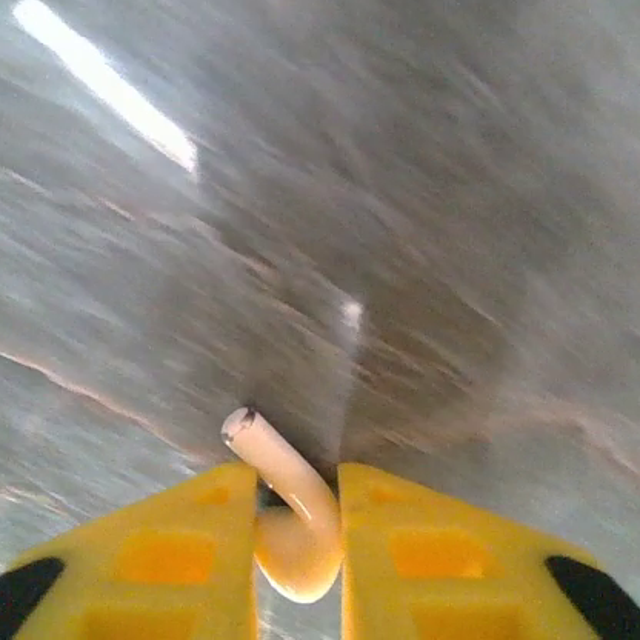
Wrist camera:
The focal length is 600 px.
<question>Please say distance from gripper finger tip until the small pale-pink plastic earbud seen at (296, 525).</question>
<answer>0.6cm</answer>
